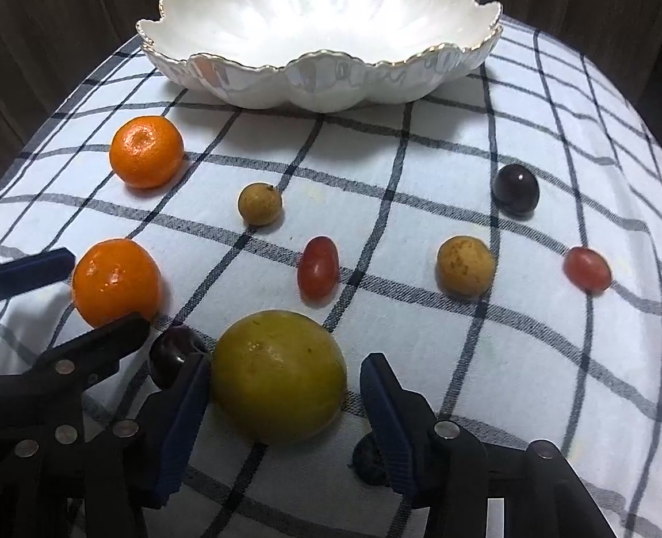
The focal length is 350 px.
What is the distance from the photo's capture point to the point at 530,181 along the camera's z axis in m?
0.162

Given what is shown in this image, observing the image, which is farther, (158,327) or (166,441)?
(158,327)

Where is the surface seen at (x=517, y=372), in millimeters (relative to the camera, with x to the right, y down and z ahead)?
(82, 44, 134)

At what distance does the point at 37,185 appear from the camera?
206mm

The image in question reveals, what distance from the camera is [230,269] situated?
0.543ft

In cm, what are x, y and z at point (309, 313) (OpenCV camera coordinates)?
(-0.9, 1.9, 15.3)

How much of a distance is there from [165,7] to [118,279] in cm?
25.8

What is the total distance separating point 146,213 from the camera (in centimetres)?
18.6

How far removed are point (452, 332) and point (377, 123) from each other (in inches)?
5.62

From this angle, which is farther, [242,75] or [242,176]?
[242,176]

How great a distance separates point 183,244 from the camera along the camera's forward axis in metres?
0.174

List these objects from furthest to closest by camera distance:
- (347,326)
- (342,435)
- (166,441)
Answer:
(347,326)
(342,435)
(166,441)

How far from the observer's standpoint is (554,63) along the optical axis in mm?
265

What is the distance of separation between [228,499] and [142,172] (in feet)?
0.568

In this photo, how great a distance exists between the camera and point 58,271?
140mm

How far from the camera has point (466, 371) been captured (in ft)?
0.448

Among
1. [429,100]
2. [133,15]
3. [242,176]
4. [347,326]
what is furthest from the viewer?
[133,15]

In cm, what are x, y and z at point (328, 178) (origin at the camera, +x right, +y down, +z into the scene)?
(-0.1, -5.1, 19.4)

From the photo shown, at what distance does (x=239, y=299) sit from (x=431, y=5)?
312mm

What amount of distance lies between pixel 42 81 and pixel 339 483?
1.000 metres

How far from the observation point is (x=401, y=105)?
22.7cm

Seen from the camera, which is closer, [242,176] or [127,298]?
[127,298]

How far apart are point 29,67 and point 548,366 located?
103.2 cm
